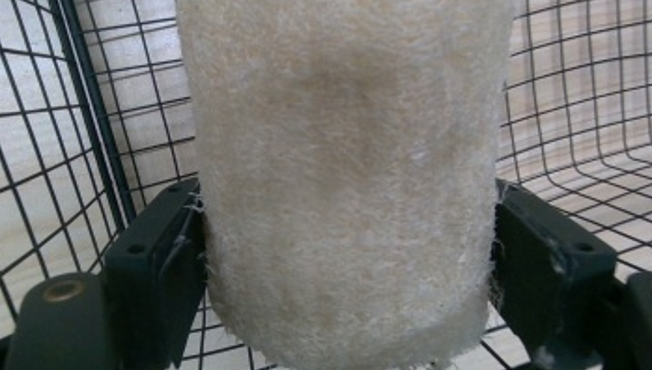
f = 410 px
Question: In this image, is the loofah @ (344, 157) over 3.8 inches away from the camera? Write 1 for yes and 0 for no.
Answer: 0

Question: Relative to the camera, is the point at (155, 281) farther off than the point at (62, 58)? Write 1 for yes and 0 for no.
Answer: 0

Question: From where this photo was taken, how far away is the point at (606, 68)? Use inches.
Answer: 6.9 inches

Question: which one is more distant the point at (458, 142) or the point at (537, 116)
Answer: the point at (537, 116)

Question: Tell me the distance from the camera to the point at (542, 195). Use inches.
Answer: 7.1 inches

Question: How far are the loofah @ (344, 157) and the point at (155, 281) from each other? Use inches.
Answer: 1.5 inches

